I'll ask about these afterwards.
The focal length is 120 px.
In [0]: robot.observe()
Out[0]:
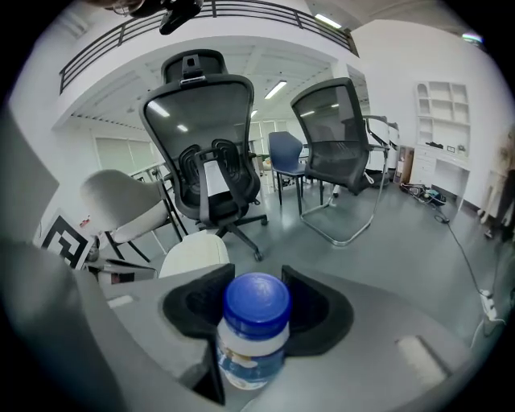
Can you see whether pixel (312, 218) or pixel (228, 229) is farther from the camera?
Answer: Pixel (312, 218)
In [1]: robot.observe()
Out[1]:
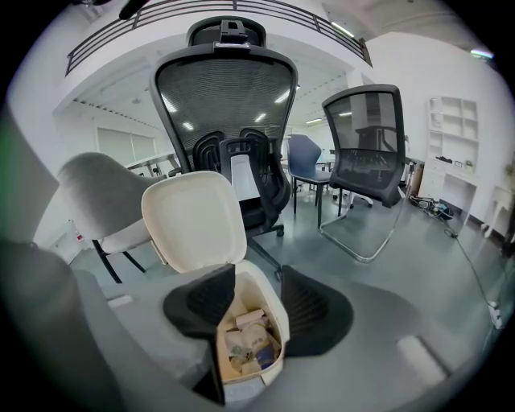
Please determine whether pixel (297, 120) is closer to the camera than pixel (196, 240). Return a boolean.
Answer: False
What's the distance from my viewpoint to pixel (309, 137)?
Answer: 1175 millimetres
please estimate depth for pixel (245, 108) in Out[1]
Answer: 356 millimetres
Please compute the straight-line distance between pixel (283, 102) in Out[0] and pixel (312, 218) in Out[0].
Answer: 5063 millimetres
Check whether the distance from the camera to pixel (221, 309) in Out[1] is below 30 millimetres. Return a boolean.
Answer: False
